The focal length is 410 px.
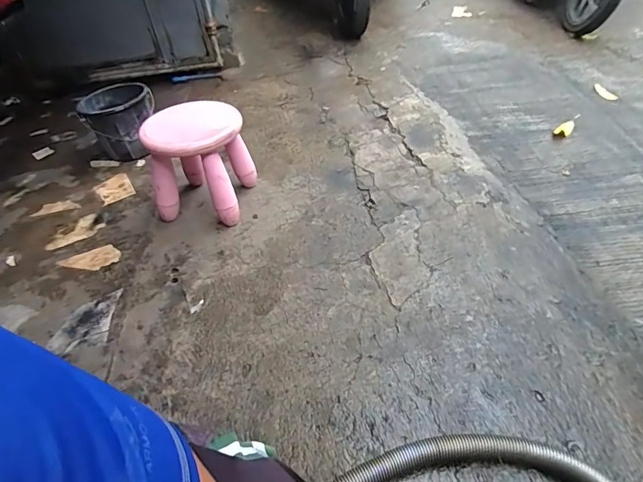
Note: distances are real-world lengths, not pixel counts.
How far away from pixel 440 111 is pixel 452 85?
0.292 metres

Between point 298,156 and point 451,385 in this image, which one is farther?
point 298,156

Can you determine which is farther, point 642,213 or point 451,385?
point 642,213

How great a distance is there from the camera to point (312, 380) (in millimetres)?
879

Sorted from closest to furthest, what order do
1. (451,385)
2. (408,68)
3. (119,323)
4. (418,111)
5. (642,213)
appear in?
(451,385)
(119,323)
(642,213)
(418,111)
(408,68)

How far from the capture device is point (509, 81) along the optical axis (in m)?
1.979

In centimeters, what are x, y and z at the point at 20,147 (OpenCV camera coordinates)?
(-138.6, -43.1, 185.0)

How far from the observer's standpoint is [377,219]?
4.124 feet

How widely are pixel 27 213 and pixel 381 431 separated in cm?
137.8

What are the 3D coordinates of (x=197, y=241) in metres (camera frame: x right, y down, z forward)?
(-0.370, 0.003, 1.211)

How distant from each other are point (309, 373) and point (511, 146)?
4.085 feet

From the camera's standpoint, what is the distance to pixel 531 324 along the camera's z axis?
99.0cm

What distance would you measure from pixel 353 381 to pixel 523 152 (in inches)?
46.80

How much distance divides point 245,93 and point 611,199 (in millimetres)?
1595

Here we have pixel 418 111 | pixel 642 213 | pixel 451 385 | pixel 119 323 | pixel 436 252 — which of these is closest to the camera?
pixel 451 385

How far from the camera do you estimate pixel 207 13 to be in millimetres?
2048

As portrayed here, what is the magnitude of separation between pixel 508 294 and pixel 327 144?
86.9cm

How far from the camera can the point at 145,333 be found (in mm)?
974

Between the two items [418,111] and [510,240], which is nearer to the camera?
[510,240]

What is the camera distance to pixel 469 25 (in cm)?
247.5

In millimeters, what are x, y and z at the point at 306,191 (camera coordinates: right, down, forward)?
(-52, -166, 1376)

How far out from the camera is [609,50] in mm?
2093

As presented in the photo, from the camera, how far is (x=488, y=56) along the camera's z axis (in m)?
2.185
